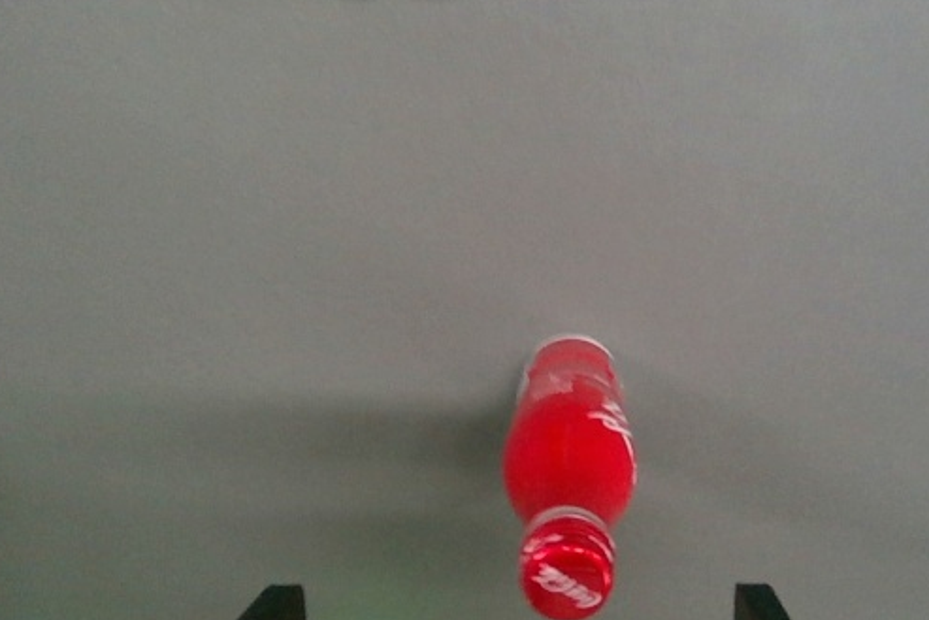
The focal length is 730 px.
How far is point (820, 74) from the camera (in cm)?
34.1
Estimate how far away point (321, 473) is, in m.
0.396
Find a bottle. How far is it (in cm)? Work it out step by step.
Location: (568, 456)
Endpoints: (504, 478), (635, 478)
Size in the image = 635 - 504 = 131 px
Real size ~ 4.5 cm
Depth = focal length * real size / size in the image = 730 * 4.5 / 131 = 25.1 cm
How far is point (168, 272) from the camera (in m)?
0.367
